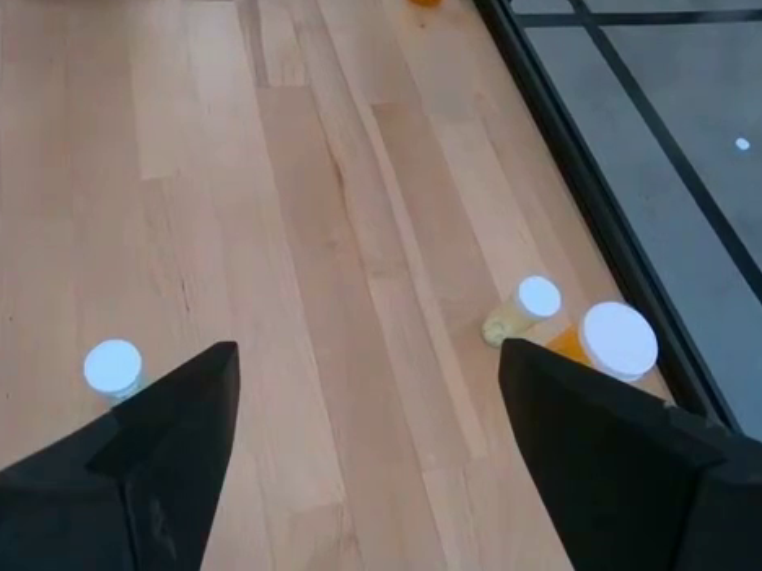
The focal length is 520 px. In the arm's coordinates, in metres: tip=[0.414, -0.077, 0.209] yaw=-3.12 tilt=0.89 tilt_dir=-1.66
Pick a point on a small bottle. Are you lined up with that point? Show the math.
Small bottle: pixel (534, 303)
Where the gripper would land if lowered straight down: (297, 497)
Error right in the image ≈ 0.133 m
Error up in the image ≈ 0.102 m
Image right, in the arm's axes = (cos(yaw), sin(yaw)) = (cos(-3.12), sin(-3.12)) = (-1.000, -0.022)
Image up, in the arm's axes = (-sin(yaw), cos(yaw)) = (0.022, -1.000)
Move = error right × image right + error up × image up = 0.133 × (-1.000, -0.022) + 0.102 × (0.022, -1.000) = (-0.131, -0.105) m
New position = tip + move = (0.414, -0.077) + (-0.131, -0.105) = (0.283, -0.182) m
Distance to move = √((-0.131)² + (-0.105)²) = 0.168 m
Lined up (within 0.02 m)? 0.168 ≥ 0.02, so no
